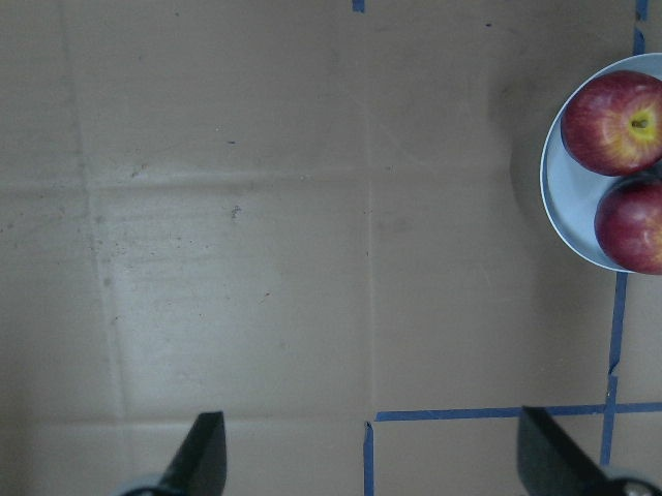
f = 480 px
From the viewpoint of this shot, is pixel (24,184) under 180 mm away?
no
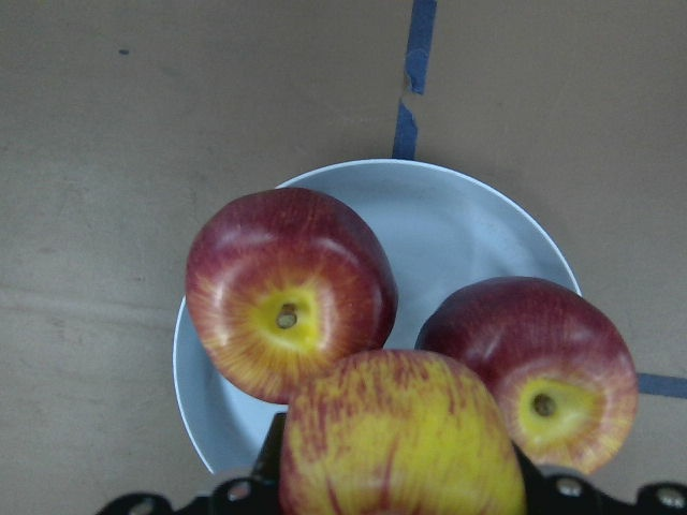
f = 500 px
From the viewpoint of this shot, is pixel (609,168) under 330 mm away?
yes
